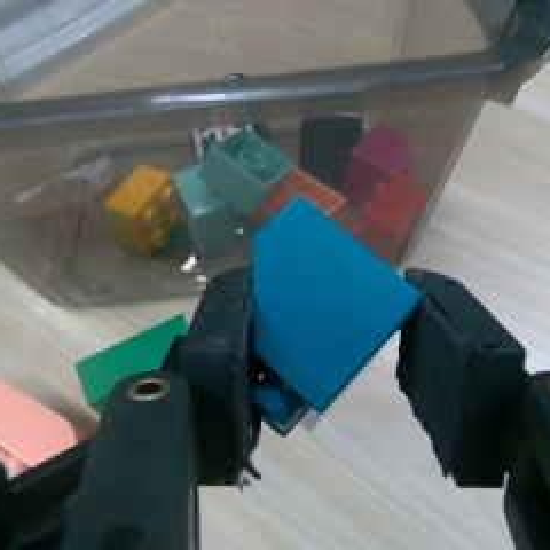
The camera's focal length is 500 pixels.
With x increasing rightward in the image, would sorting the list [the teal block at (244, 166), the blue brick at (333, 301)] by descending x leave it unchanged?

No

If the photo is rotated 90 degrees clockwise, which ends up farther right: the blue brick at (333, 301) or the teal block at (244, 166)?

The teal block

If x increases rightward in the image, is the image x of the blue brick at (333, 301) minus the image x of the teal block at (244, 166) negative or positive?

Positive

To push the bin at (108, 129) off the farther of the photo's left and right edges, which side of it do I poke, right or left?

Left

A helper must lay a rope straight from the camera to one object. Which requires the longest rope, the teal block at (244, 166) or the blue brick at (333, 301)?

The teal block

